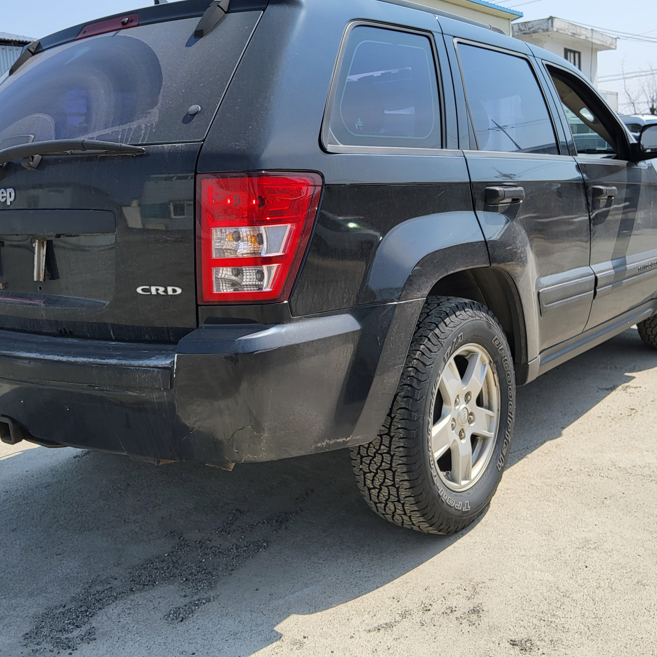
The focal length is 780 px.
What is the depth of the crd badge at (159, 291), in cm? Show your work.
Opposite edges: (136, 290), (182, 291)
True span ≈ 11.1 cm
Apparent span = √((182 − 136)² + (291 − 290)²) = 46 px
Distance = focal length × true span ÷ apparent span = 780 × 11.1 ÷ 46 = 188.2 cm
